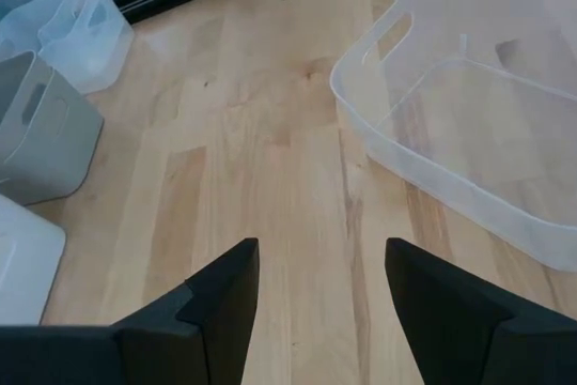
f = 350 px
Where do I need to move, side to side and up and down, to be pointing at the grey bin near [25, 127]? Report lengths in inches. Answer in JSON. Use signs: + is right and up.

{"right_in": -11.0, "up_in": 0.1}

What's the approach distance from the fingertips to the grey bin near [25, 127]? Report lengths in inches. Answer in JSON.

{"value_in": 9.9}

